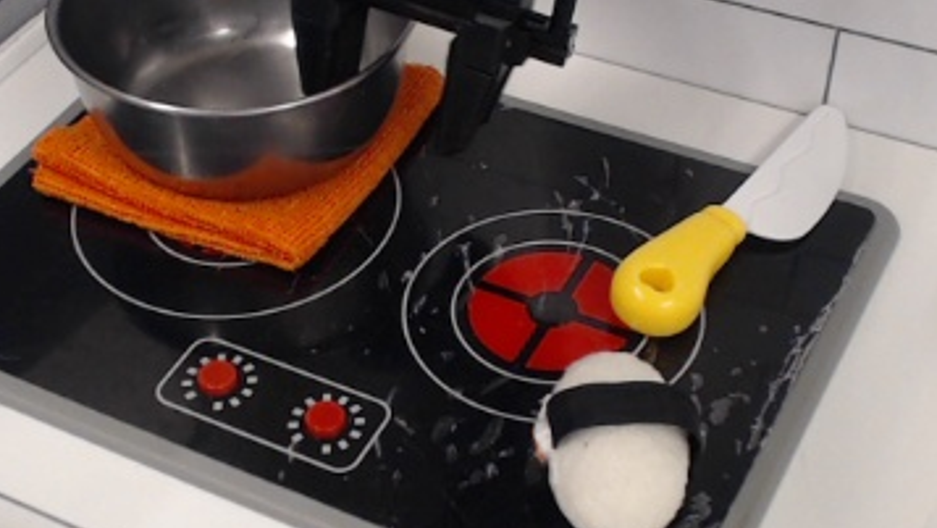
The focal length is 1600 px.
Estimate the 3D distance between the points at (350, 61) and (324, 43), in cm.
2.6
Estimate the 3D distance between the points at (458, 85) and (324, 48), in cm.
4.5
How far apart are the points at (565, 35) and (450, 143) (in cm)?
5.1
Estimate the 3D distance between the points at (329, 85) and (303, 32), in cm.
2.1
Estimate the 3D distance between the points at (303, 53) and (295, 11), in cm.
1.4
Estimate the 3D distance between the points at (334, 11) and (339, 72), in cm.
2.8
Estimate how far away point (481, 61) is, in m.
0.473
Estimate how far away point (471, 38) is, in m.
0.470
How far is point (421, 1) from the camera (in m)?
0.480
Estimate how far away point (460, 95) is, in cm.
48.3
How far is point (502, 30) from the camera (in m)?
0.465
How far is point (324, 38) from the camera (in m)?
0.490
